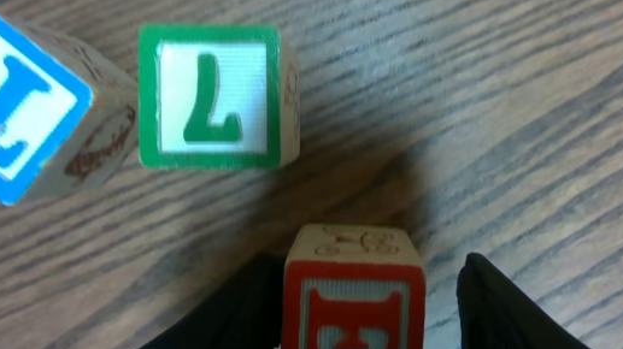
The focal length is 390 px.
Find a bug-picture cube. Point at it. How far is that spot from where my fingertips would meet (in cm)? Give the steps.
Where the fingertips would meet: at (356, 274), depth ≈ 9.5 cm
Bug-picture cube: at (354, 279), depth ≈ 7.5 cm
Ahead = object depth - fingertip depth = 7.5 - 9.5 = -2.0 cm
Right of the fingertips ≈ 0.0 cm
Down from the fingertips ≈ -0.6 cm
Straight-line distance = sqrt(ahead^2 + right^2 + down^2) = sqrt((-2.0)^2 + 0.0^2 + (-0.6)^2) = 2.1 cm
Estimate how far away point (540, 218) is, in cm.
11.3
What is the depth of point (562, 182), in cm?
11.3
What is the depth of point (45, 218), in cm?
11.0
